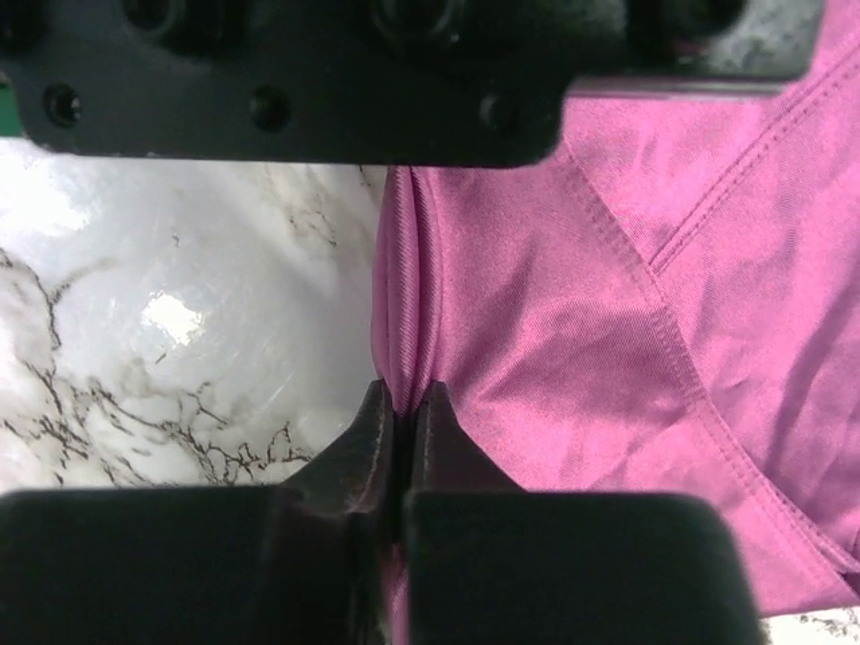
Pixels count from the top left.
Prompt: Is 1.7 in more than the distance from the fingertips to the cloth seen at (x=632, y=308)? Reply YES or NO.
Response: NO.

